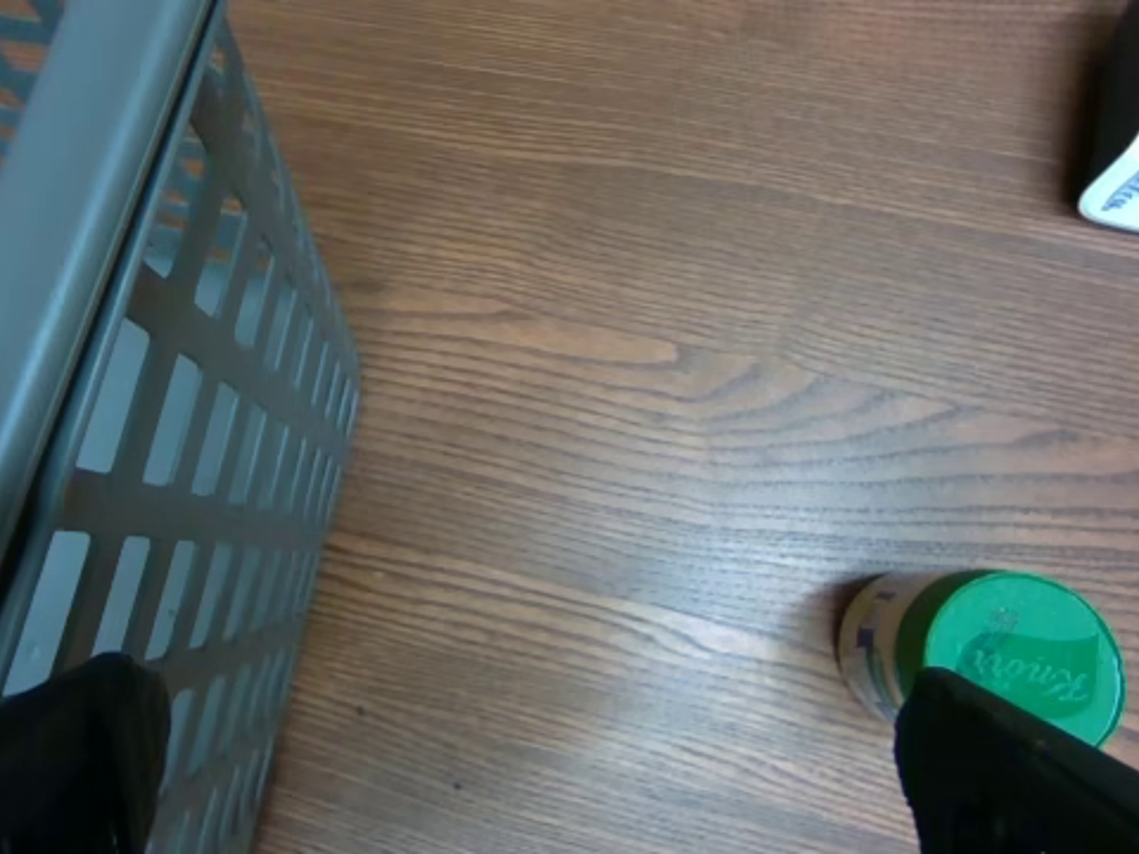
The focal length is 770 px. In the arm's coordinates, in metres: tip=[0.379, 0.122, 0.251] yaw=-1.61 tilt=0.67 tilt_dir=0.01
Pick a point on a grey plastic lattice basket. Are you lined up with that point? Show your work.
Grey plastic lattice basket: at (58, 357)
Spot straight below the gripper: (538, 627)
Gap right in the image ≈ -0.050 m
Gap up in the image ≈ 0.037 m
Image right, in the arm's axes = (cos(yaw), sin(yaw)) = (cos(-1.61), sin(-1.61)) = (-0.039, -0.999)
Image up, in the arm's axes = (-sin(yaw), cos(yaw)) = (0.999, -0.039)
Move = gap right × image right + gap up × image up = -0.050 × (-0.039, -0.999) + 0.037 × (0.999, -0.039) = (0.039, 0.049) m
Goal = tip + move = (0.379, 0.122) + (0.039, 0.049) = (0.418, 0.171) m
Distance to move = √(0.039² + 0.049²) = 0.063 m
Lined up (within 0.02 m)? 0.063 ≥ 0.02, so no
